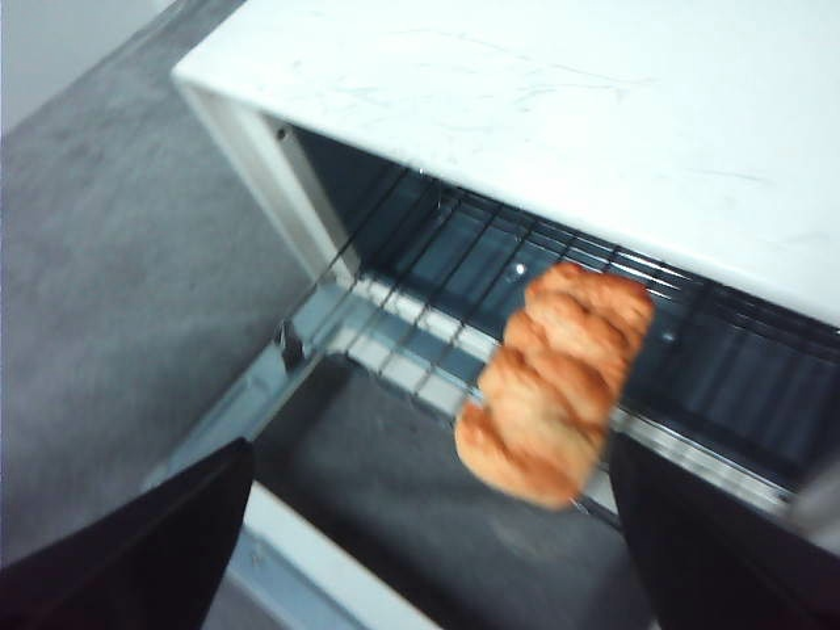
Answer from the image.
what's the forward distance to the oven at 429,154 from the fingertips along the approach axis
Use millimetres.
For the fingertips to be even with the oven at 429,154, the arm must advance 90 millimetres.

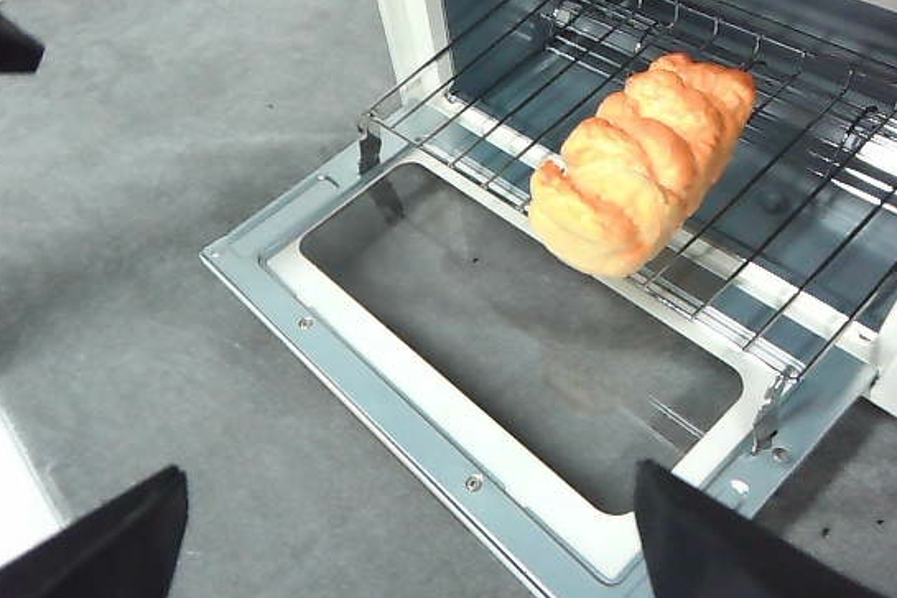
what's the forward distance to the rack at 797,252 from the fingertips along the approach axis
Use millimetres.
For the fingertips to be even with the rack at 797,252, the arm must advance 247 millimetres.

